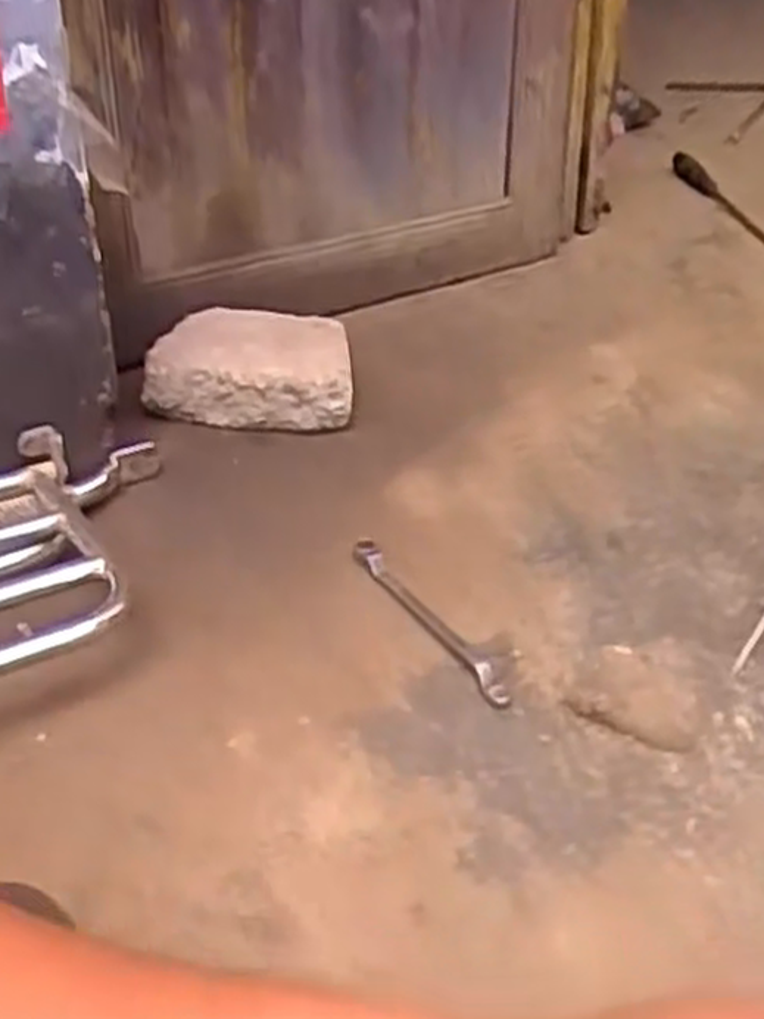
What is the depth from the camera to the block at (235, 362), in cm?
130.7
